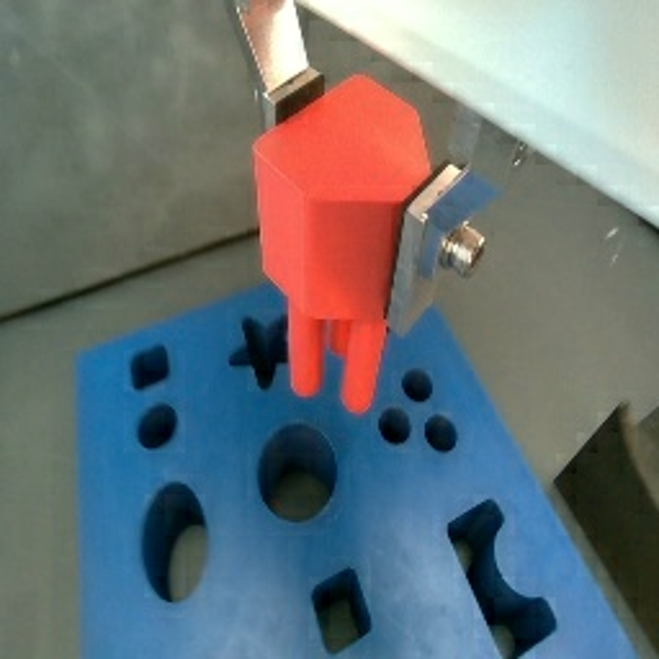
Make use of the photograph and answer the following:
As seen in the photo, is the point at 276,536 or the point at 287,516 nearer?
the point at 276,536

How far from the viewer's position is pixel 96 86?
323 mm

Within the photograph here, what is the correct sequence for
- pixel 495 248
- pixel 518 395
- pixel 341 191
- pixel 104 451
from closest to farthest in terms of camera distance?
pixel 341 191 → pixel 104 451 → pixel 518 395 → pixel 495 248

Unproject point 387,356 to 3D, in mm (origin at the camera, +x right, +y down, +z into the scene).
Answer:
(42, 11, 257)

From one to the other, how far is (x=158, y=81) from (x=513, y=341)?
13.23 inches

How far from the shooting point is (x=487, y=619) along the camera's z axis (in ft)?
0.727

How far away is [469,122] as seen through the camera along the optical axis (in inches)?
3.63

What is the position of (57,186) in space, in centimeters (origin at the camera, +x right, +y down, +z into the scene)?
(-21.4, -8.9, 32.4)

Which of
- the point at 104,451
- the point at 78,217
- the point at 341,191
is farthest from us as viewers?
the point at 78,217

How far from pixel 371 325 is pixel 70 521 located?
0.224 metres

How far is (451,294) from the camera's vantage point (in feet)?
1.151

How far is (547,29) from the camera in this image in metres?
0.062

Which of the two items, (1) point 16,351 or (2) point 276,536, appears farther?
(1) point 16,351

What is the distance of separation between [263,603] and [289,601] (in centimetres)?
1.2

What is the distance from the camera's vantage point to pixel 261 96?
130mm

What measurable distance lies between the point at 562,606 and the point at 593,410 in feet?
0.494

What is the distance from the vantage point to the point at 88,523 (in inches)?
8.00

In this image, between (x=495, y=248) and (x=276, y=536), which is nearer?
(x=276, y=536)

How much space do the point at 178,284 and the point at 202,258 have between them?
2.8 centimetres

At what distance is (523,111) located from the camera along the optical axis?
0.069 metres

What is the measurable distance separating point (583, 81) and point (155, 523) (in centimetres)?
22.9

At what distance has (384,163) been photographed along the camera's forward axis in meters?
0.122

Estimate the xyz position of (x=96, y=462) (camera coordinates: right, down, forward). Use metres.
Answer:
(-0.124, 0.053, 0.220)
